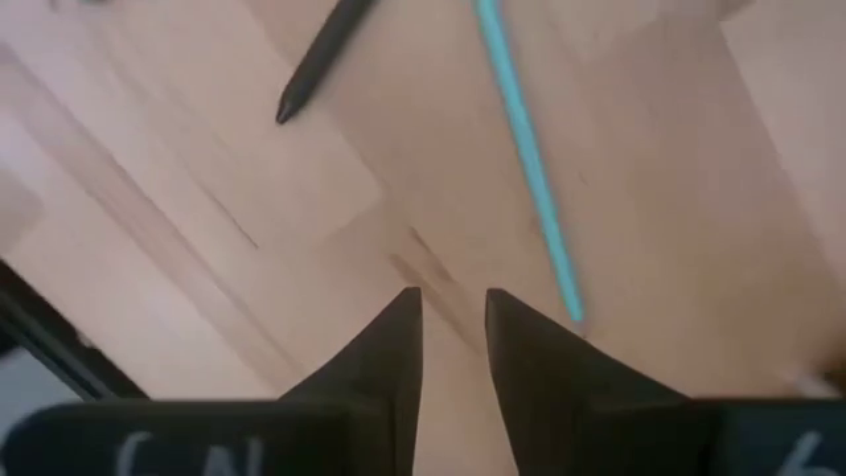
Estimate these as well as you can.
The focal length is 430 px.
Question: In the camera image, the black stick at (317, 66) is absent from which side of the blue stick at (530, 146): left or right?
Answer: right

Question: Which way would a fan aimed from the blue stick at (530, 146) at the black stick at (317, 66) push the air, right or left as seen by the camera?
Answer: left

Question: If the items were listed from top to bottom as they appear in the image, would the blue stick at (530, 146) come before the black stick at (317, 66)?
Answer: no

